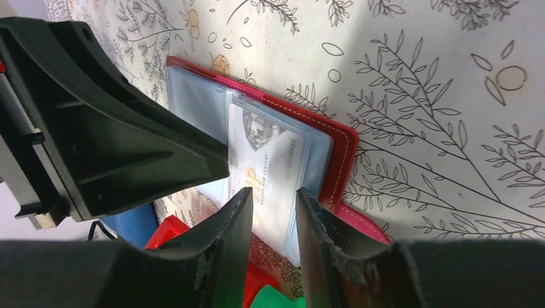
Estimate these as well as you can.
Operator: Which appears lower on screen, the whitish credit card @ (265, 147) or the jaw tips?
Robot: the jaw tips
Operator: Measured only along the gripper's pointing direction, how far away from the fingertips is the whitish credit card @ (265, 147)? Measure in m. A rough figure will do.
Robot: 0.02 m
